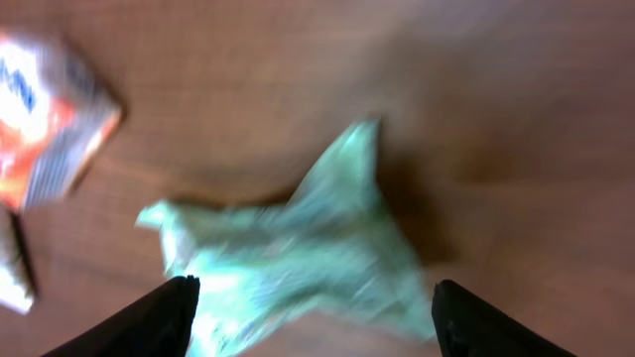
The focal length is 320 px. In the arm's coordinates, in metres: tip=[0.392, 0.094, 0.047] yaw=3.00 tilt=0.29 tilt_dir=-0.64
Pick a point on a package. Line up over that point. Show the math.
Package: pixel (61, 113)
Spot straight below the gripper: (343, 227)
Gap right in the picture ≈ -0.120 m
Gap up in the picture ≈ 0.047 m
Picture right, in the arm's axes = (cos(yaw), sin(yaw)) = (cos(3.00), sin(3.00)) = (-0.990, 0.141)
Picture up, in the arm's axes = (-sin(yaw), cos(yaw)) = (-0.141, -0.990)
Move = gap right × picture right + gap up × picture up = -0.120 × (-0.990, 0.141) + 0.047 × (-0.141, -0.990) = (0.112, -0.063) m
Goal = tip + move = (0.392, 0.094) + (0.112, -0.063) = (0.504, 0.031) m
Length of the move = √(0.112² + (-0.063)²) = 0.129 m
Lined up already (within 0.02 m)? 0.129 ≥ 0.02, so no
